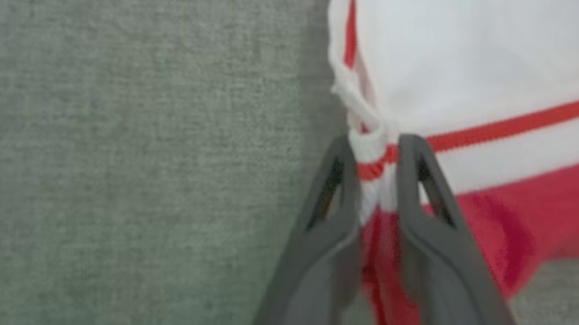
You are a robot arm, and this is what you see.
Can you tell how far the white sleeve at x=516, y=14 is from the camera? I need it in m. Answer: 0.112 metres
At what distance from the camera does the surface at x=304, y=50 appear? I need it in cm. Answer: 11.0 centimetres
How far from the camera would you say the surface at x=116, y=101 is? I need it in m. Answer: 0.105 metres
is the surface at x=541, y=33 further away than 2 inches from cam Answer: yes
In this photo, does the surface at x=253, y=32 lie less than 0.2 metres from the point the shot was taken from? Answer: yes
